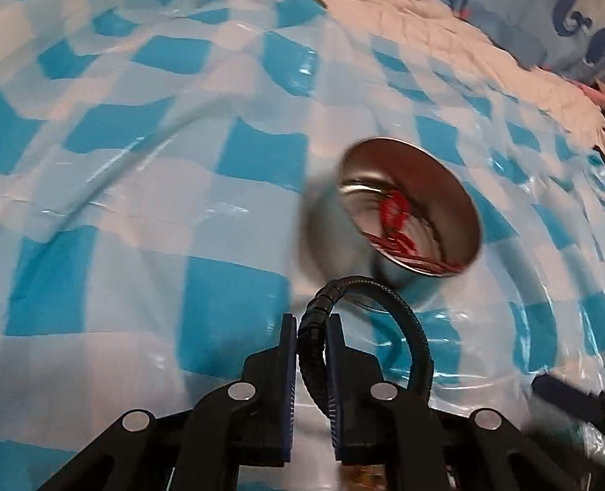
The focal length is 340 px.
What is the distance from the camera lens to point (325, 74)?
0.900 ft

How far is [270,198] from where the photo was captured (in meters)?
0.194

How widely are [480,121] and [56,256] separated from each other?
0.447 meters

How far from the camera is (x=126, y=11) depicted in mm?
304

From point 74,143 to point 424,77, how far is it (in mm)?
469

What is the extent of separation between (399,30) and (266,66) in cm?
48.7

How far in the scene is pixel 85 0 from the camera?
0.230m

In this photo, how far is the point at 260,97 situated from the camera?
0.735 feet

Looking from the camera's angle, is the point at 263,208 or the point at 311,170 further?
the point at 311,170

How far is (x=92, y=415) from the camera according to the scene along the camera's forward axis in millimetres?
110

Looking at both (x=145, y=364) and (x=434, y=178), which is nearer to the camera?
(x=145, y=364)

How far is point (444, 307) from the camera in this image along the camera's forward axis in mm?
205

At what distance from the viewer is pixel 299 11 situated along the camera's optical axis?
297mm

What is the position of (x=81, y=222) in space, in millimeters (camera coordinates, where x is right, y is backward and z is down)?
(-112, -148, -11)

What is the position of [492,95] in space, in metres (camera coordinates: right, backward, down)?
(0.298, -0.441, -0.234)

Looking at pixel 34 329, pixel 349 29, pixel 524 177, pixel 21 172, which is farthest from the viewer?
pixel 349 29

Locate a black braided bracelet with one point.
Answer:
(411,315)

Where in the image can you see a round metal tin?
(411, 213)

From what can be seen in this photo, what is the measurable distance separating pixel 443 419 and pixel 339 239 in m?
0.114

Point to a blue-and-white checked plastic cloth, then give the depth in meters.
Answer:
(97, 232), 0.149 meters
